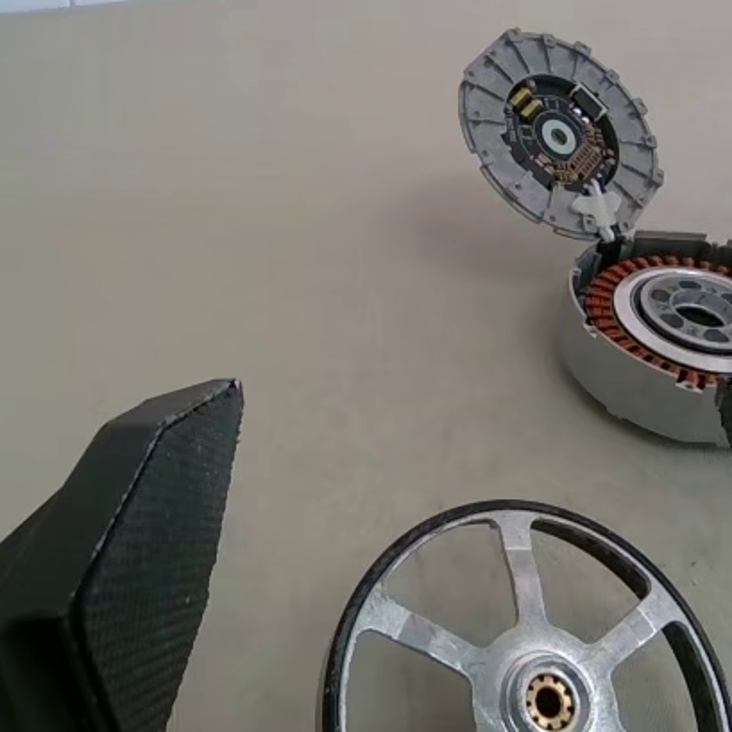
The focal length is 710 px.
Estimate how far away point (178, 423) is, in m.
0.079
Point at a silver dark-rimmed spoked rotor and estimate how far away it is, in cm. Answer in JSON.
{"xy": [546, 706], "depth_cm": 13.0}
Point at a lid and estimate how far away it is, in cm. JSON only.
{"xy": [562, 142], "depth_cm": 26.4}
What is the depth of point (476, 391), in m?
0.245
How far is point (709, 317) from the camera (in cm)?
24.0
